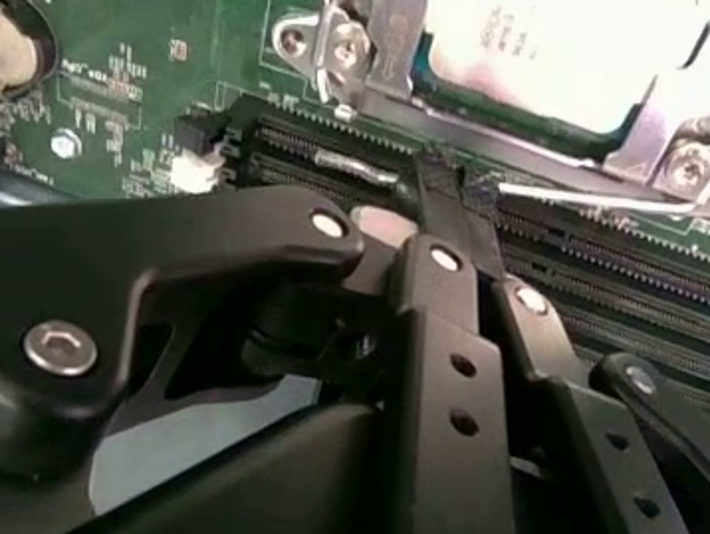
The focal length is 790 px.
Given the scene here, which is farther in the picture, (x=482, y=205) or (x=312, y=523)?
(x=482, y=205)

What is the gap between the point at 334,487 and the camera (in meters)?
0.08

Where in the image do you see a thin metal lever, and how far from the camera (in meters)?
(590,201), 0.160 meters

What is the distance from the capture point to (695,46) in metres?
0.13

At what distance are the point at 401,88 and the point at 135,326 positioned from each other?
0.09 metres

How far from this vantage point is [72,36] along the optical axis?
0.18 meters

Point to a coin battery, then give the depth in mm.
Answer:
[0,42], 176 mm

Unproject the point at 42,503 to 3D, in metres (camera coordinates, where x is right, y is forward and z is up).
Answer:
(-0.027, 0.070, -0.021)

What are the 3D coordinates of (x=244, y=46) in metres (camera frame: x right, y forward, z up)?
(-0.023, 0.166, 0.046)

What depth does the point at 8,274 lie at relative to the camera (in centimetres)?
7.7

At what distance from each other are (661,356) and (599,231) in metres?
0.04

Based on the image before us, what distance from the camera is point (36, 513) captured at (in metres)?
0.07

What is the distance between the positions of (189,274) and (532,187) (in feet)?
0.31

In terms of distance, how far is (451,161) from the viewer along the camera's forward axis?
168 millimetres

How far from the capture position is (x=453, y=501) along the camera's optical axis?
0.07 meters

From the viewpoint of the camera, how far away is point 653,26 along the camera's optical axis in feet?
0.43

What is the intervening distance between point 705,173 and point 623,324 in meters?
0.04

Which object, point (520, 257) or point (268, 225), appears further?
point (520, 257)

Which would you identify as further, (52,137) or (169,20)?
(52,137)
